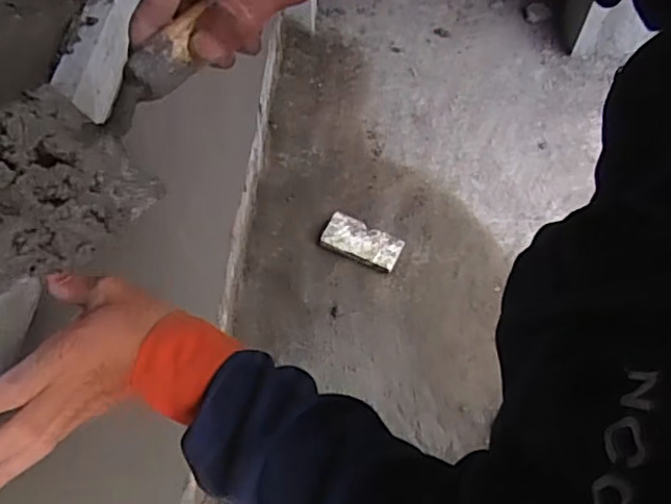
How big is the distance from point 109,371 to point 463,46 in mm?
1901

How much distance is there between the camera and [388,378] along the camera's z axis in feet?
4.93

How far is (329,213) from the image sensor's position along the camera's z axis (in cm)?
171.3

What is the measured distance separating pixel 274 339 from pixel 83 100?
105.0 centimetres

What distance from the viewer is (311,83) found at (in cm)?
194.2

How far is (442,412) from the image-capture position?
1459mm

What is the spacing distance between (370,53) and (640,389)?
6.337ft

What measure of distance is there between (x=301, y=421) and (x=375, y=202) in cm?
135.6

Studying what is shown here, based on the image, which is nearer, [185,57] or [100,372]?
[185,57]

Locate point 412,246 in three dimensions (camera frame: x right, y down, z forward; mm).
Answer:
(201, -15, 1637)

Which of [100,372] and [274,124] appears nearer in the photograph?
[100,372]

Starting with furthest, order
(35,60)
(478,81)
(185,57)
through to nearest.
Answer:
1. (478,81)
2. (35,60)
3. (185,57)

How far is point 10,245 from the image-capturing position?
285 millimetres

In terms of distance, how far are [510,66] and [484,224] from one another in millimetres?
641

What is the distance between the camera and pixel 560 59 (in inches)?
80.28

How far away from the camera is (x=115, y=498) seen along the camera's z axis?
0.97 m

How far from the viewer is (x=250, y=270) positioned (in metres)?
1.60

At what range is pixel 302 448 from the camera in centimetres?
38.1

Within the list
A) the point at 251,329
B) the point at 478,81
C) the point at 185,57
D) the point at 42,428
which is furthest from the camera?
the point at 478,81

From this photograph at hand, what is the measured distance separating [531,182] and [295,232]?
678 millimetres

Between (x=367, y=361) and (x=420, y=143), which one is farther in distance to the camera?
(x=420, y=143)

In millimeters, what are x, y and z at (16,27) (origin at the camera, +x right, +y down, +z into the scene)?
(-281, -197, 553)

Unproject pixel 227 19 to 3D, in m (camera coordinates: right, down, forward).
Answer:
(-0.054, -0.117, 0.315)
